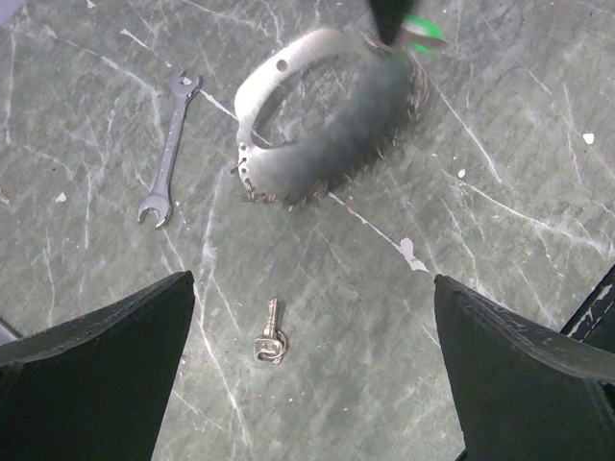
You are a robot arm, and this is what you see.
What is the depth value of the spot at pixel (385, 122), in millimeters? Around 376 mm.
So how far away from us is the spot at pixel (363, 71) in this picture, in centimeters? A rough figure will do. The spot at pixel (363, 71) sits about 40 cm away.
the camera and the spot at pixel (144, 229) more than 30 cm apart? yes
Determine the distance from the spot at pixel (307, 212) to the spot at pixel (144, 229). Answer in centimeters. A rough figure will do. It's about 16 cm.
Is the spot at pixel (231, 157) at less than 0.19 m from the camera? no
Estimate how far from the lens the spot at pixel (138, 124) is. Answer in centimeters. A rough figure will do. Roughly 45 cm from the viewpoint.
